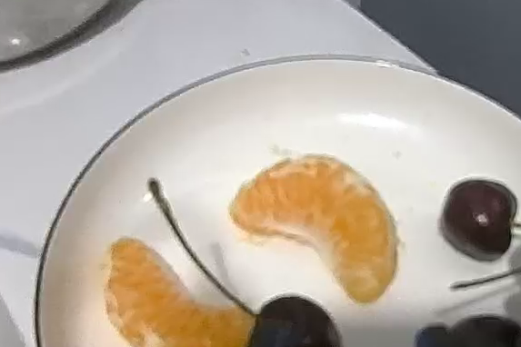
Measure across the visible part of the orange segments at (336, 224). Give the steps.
Actual size ≈ 5.6 cm
Edge pixels: (255, 176), (398, 261)
Size in pixels = sqrt((398 - 255)^2 + (261 - 176)^2) = 166 px
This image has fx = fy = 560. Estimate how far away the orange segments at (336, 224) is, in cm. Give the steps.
Distance = focal length * actual size / size in pixels = 560 * 5.6 / 166 = 18.9 cm
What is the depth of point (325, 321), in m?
0.15
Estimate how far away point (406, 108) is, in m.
0.22
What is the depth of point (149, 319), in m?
0.15
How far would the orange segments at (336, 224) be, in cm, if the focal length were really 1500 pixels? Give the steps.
Distance = focal length * actual size / size in pixels = 1500 * 5.6 / 166 = 50.6 cm
